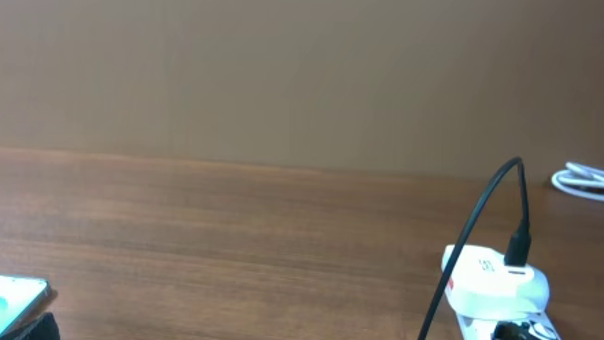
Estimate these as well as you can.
### Work out how far point (411, 48) is from the camera's viewpoint.
About 0.577 metres.

### Pick the farther one: point (422, 269) or point (296, 213).
Point (296, 213).

### distance from point (411, 48) to point (210, 169)?
About 0.312 metres.

### What depth would a depth sensor at the camera report for point (22, 262)?
About 0.403 metres.

